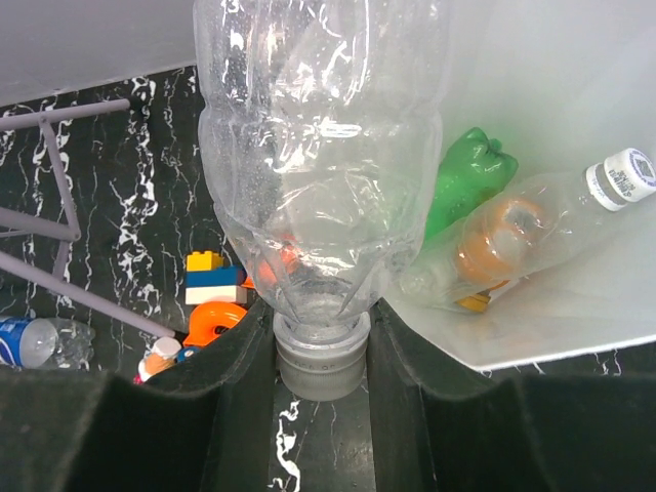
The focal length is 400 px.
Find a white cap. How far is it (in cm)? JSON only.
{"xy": [622, 179], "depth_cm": 23.0}
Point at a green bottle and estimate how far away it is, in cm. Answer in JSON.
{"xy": [475, 171], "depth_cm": 35.1}
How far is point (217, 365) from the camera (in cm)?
8.2
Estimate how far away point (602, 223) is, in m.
0.255
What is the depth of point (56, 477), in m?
0.032
